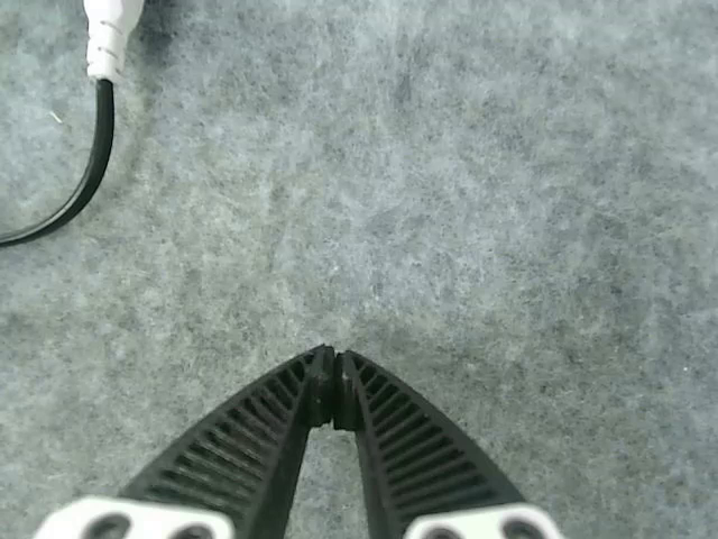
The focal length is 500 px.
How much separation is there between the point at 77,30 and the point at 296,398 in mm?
137

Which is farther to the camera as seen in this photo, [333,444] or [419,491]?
[333,444]

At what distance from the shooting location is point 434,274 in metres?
0.156

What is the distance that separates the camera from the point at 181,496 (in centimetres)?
8.1

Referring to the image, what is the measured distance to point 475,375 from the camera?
0.152 metres

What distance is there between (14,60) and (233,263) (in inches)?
3.70

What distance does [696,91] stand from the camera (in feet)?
0.538

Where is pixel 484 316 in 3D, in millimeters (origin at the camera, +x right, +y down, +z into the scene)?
(35, 14, 154)

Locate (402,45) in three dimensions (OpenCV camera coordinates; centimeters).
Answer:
(1.0, -7.2, 16.3)

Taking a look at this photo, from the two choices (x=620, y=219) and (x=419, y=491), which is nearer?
(x=419, y=491)

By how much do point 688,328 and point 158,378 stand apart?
160 millimetres

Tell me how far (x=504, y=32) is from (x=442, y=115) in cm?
3.4

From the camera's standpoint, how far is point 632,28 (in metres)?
0.165

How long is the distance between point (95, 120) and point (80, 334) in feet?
0.213

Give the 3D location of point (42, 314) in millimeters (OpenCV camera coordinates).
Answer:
(-97, 13, 150)

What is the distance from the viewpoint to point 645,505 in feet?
0.491

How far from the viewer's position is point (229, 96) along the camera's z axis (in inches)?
6.30

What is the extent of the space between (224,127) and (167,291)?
54 mm

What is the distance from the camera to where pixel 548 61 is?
0.163m

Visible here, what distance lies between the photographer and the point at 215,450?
9.1 centimetres
